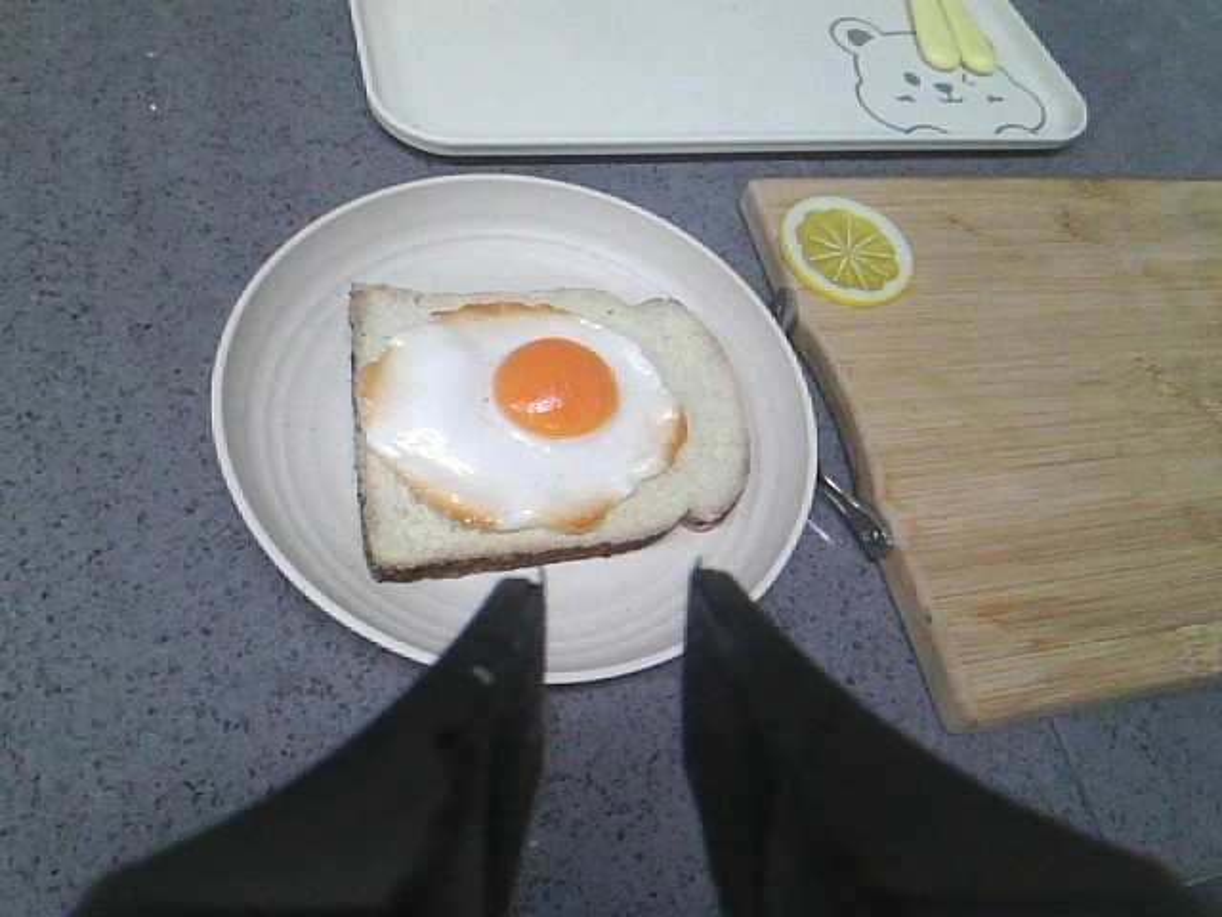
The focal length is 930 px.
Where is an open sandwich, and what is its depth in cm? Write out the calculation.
Pixel: (545, 426)
Edge pixels: (356, 433), (745, 418)
Apparent span = √((745 - 356)² + (433 - 418)²) = 389 px
True span ≈ 13.3 cm
Depth = focal length · true span / apparent span = 930 · 13.3 / 389 = 31.8 cm
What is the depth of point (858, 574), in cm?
33.0
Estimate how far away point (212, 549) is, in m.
0.283
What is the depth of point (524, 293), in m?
0.340
